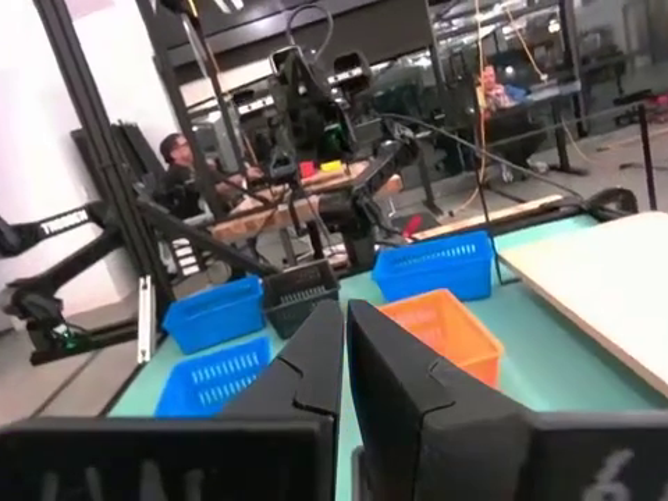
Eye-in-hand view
I'd like the distance from the camera to the orange basket. [centimetres] Just the number. (Use "unknown" if it's out of view.)
Answer: 48.1
Next: the spot at pixel (150,202) or the spot at pixel (562,28), which is closer to the camera?
Answer: spot at pixel (150,202)
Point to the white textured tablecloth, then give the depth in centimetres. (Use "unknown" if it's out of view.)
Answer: unknown
